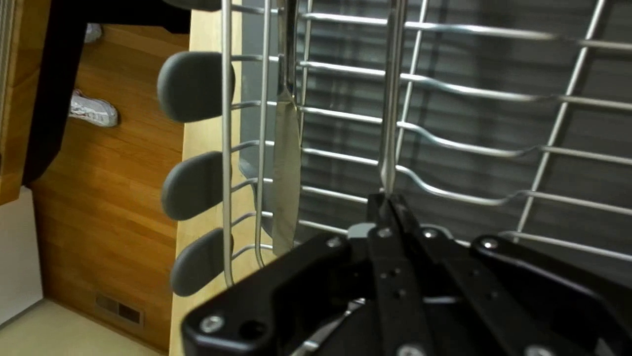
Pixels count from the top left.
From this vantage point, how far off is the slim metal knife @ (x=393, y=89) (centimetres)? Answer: It's 15.8 cm away.
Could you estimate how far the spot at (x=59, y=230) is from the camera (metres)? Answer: Looks like 1.931 m.
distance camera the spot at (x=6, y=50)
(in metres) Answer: Looks like 0.386 m.
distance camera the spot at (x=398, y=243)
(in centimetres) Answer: About 12.2 cm.
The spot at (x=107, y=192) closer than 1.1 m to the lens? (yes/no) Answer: No.
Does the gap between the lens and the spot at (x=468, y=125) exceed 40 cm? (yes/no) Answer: No.
